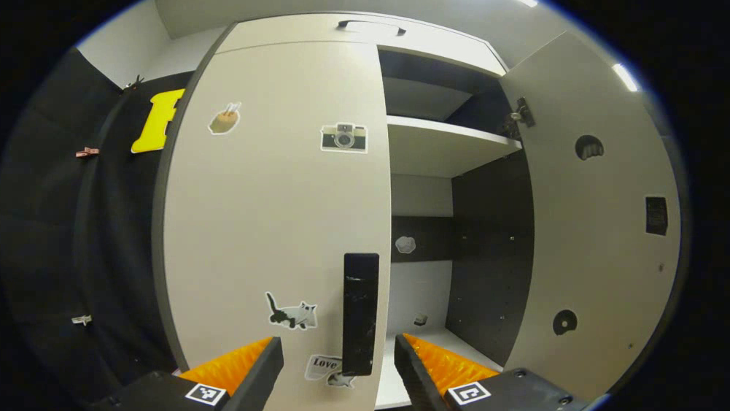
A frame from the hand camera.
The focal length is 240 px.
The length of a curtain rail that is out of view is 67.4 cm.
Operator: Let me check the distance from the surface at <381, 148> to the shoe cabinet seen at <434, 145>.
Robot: around 155 mm
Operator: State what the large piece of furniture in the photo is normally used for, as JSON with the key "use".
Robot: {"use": "storing things on shelves behind doors"}
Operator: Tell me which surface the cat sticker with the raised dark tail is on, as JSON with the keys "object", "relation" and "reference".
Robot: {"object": "cat sticker with raised dark tail", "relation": "on", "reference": "closed left cabinet door"}
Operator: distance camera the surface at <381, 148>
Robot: around 238 mm
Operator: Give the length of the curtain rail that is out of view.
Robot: The curtain rail is 67.4 cm long.
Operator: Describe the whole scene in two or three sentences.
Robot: A fisheye view shows a pale cabinet with its right door open, revealing mostly empty shelves, while the left door is closed and decorated with stickers. Two gripper fingers with orange parts and black-and-white markers reach in from the bottom edge. Dark fabric hangs on the left, with a yellow object near its top.
